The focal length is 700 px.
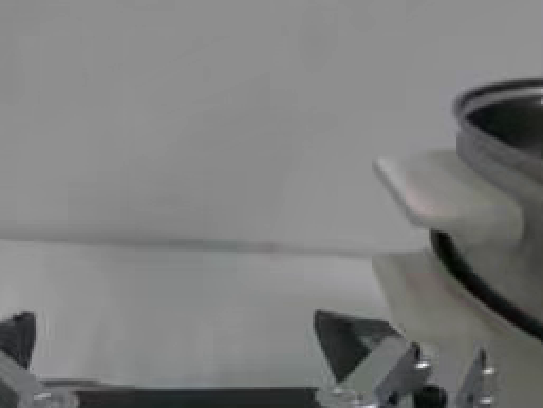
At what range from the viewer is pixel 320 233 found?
0.722 meters

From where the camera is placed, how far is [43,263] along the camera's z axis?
64.6cm

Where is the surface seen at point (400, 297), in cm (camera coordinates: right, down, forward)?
(6.3, 4.6, 37.2)

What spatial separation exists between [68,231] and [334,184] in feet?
0.898

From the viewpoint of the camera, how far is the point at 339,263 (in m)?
0.706

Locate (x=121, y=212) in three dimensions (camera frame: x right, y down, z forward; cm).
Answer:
(-15.4, 0.9, 69.8)

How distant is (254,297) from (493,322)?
12.44 inches

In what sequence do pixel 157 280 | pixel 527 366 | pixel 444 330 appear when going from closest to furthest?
1. pixel 527 366
2. pixel 444 330
3. pixel 157 280

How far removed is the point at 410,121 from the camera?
0.687 meters

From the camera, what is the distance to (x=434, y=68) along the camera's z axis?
67.1cm

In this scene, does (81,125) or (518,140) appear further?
(81,125)

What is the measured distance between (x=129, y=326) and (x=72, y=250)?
0.497 feet

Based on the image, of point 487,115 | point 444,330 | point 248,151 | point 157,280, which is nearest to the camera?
point 444,330

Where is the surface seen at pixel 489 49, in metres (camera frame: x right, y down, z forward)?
(0.194, -0.141, 0.669)

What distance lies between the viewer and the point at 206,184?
2.277 ft

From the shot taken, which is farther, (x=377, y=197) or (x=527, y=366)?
(x=377, y=197)

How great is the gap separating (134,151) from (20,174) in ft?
0.397

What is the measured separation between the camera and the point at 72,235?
70.4cm

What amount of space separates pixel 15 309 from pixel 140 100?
0.230m

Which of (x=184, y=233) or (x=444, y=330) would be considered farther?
(x=184, y=233)

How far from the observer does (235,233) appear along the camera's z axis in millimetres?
715

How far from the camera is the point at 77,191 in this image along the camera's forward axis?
0.687 metres

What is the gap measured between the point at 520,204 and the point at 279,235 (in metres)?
0.419
